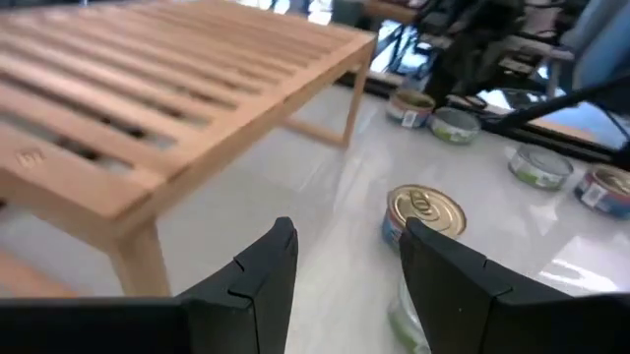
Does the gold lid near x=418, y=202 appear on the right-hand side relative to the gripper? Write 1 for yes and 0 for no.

1

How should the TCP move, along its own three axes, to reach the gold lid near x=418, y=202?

right by 10.4 cm, down by 9.2 cm, forward by 23.6 cm

